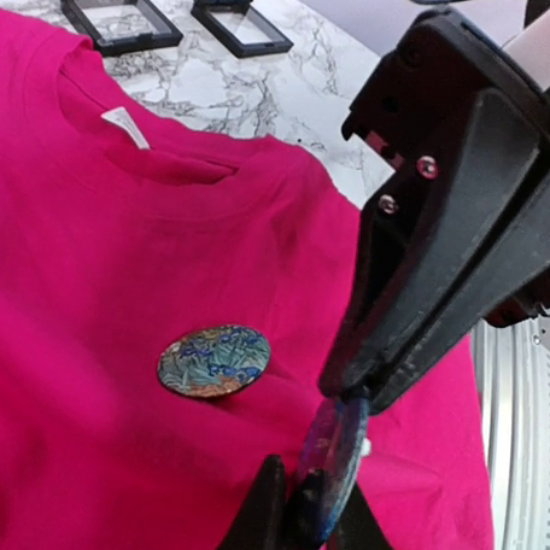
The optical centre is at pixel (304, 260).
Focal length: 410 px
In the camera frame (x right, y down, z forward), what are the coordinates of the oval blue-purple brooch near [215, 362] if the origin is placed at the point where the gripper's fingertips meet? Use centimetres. -3.3, -1.5, 5.5
